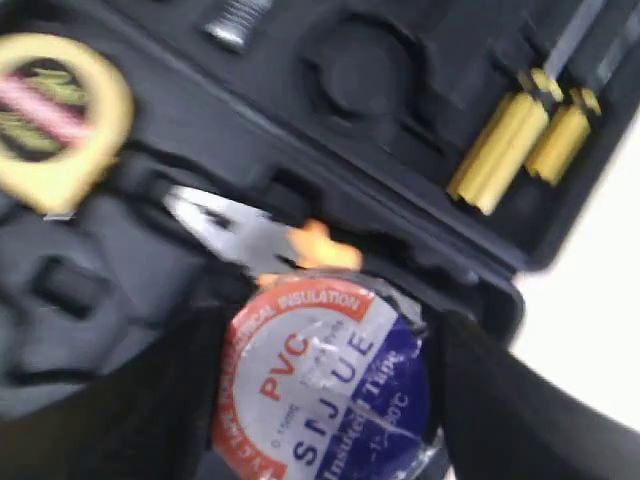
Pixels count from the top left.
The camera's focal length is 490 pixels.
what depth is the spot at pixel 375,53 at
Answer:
23.2 centimetres
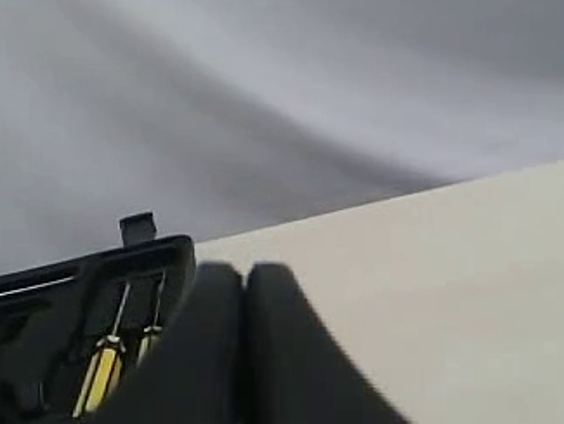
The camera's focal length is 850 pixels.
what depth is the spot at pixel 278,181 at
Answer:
114.3 centimetres
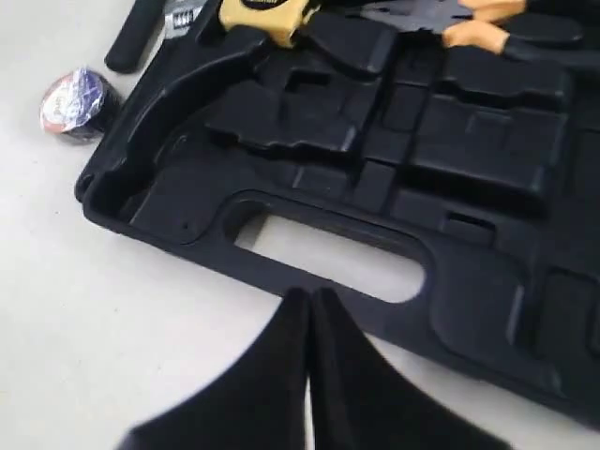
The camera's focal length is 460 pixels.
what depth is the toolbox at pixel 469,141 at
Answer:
21.0 centimetres
